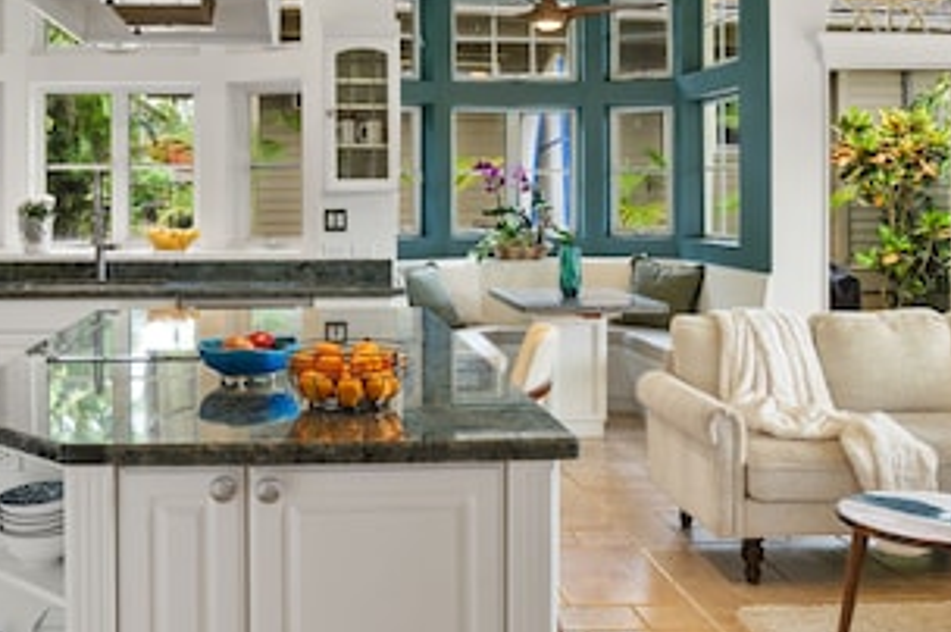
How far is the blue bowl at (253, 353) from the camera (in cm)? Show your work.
Opposite edges: (197, 353), (294, 353)
Actual span ~ 22.1 cm
Span in pixels = 294 - 197 = 97 px
Focal length ~ 1120 px
Depth = focal length * actual span / span in pixels = 1120 * 22.1 / 97 = 255.2 cm
